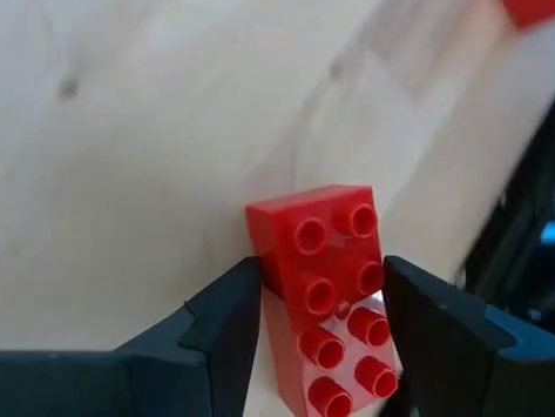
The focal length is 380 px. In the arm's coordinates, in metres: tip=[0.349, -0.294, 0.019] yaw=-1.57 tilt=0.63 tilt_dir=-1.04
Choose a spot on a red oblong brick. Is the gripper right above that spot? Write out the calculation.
Red oblong brick: at (326, 287)
Where the gripper would land: (316, 275)
Offset right in the picture ≈ -0.005 m (measured parallel to the ground, though from here the point appears right of the landing spot)
Offset up in the picture ≈ 0.000 m
Picture right, in the arm's axes = (cos(yaw), sin(yaw)) = (cos(-1.57), sin(-1.57)) = (0.001, -1.000)
Picture up, in the arm's axes = (-sin(yaw), cos(yaw)) = (1.000, 0.001)
Move = offset right · picture right + offset up · picture up = -0.005 · (0.001, -1.000) + 0.000 · (1.000, 0.001) = (0.000, 0.005) m
Goal = tip + move = (0.349, -0.294) + (0.000, 0.005) = (0.349, -0.289) m
Length of the move = √(0.000² + 0.005²) = 0.005 m
Lined up (within 0.02 m)? 0.005 < 0.02, so yes
